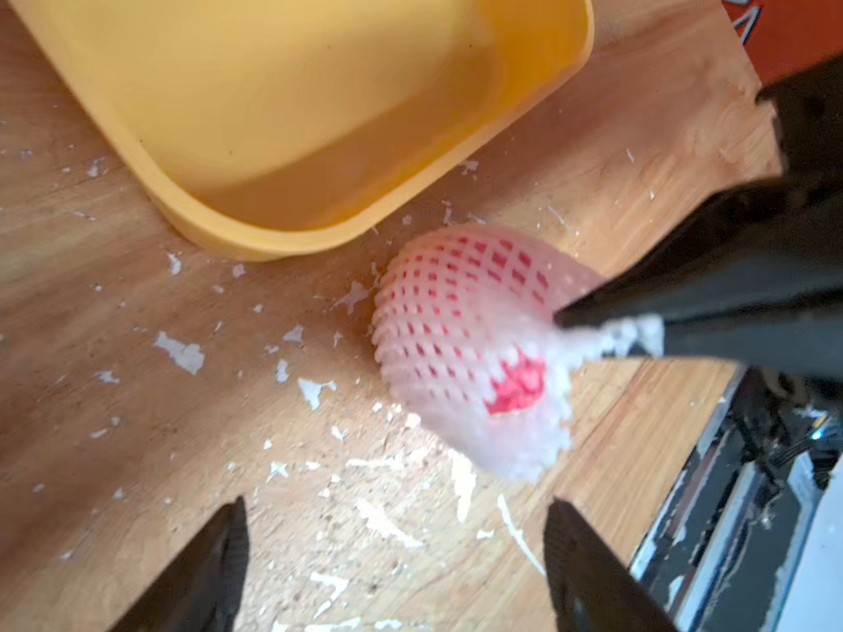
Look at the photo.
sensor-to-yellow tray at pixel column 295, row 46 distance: 8.5 inches
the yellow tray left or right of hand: left
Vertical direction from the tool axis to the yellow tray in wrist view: up
